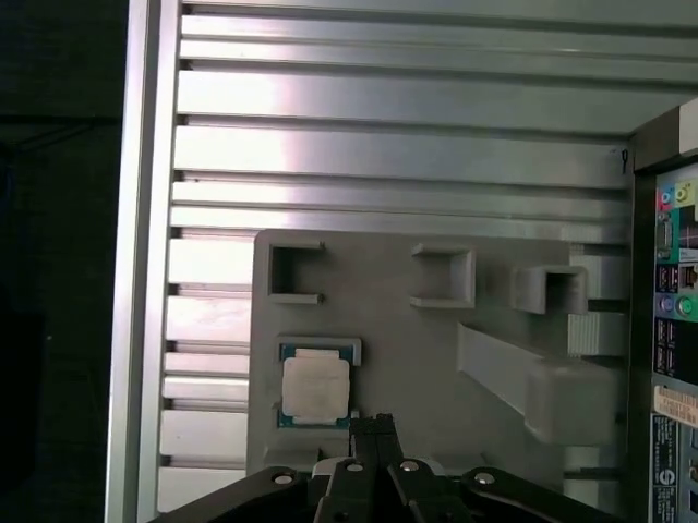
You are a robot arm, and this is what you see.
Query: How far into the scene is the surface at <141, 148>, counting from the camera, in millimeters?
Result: 303 millimeters.
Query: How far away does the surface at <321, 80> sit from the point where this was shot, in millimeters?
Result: 306 millimeters.
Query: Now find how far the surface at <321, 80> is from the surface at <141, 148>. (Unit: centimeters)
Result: 13.6 centimeters.
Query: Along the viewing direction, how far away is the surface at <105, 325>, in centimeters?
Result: 113.1 centimeters.
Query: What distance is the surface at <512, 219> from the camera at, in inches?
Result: 12.0 inches.
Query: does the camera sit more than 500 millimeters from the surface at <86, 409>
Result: Yes.
